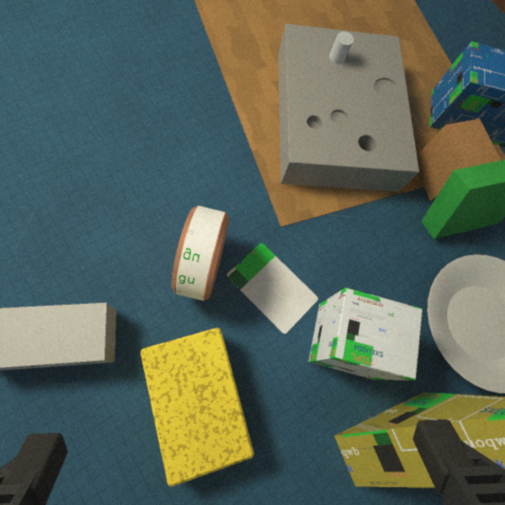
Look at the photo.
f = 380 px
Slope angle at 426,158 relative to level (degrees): 90°
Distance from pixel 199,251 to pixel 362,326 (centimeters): 15.0 cm
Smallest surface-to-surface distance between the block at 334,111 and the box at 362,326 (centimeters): 13.8 cm
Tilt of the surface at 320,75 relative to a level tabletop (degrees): 0°
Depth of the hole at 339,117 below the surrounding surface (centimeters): 0.4 cm
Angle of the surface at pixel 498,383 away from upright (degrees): 60°
